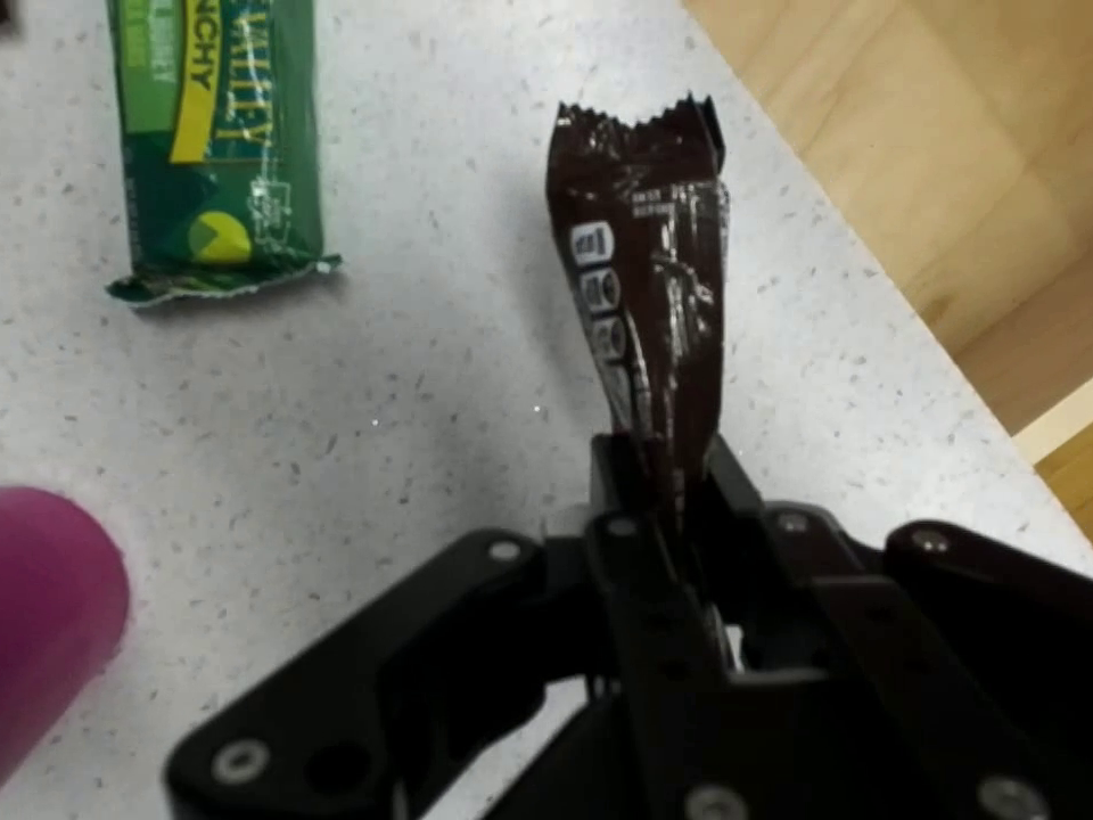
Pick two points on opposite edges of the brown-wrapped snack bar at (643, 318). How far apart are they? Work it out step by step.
Actual size ≈ 6.3 cm
Edge pixels: (633, 125), (652, 475)
Size in pixels = √((652 - 633)² + (475 - 125)²) = 351 px
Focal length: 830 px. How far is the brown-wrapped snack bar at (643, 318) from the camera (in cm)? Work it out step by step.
Depth = focal length × actual size / size in pixels = 830 × 6.3 / 351 = 14.9 cm
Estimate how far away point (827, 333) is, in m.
0.207
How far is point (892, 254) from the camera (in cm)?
35.3
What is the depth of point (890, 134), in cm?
34.7
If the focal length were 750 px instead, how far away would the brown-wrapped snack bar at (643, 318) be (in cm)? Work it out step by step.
Depth = focal length × actual size / size in pixels = 750 × 6.3 / 351 = 13.5 cm
